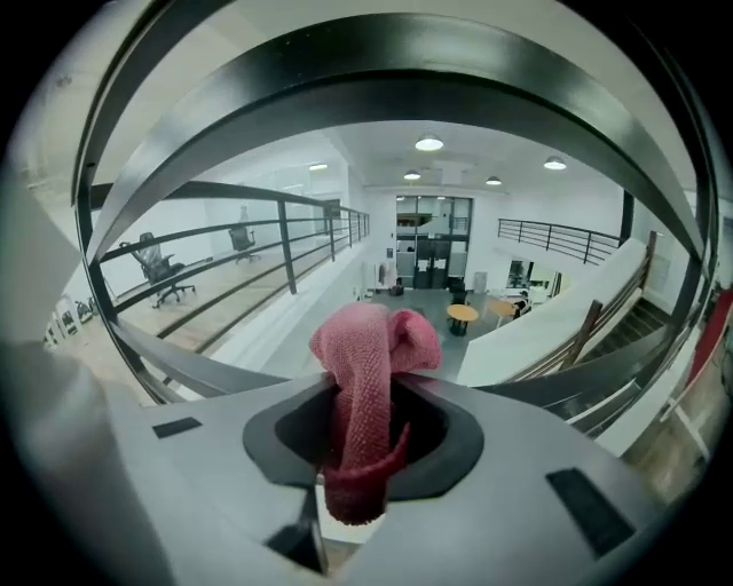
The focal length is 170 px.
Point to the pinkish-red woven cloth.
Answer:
(369, 343)

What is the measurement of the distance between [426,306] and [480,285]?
3.41 metres

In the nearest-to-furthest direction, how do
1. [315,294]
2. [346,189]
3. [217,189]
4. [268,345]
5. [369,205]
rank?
[217,189] < [268,345] < [315,294] < [346,189] < [369,205]

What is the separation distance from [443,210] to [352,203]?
4.98 m

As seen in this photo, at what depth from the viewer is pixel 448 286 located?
873.4 centimetres

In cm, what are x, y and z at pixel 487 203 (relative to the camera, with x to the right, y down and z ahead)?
(557.0, -392.6, 662.2)

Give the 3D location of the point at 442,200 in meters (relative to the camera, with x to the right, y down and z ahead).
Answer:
(3.544, -4.083, 7.270)

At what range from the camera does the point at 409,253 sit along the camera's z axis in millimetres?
8392

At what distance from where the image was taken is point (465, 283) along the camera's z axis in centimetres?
821.5

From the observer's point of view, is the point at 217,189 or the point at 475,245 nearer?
the point at 217,189

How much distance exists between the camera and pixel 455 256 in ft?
26.70

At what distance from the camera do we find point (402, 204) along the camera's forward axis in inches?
297.93

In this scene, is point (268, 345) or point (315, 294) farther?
point (315, 294)

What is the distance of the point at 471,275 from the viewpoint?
801.9 cm

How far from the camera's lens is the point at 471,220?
7.26 meters

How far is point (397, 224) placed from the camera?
7.96m

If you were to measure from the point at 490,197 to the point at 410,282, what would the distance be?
5730 millimetres

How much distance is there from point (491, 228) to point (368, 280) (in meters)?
6.65
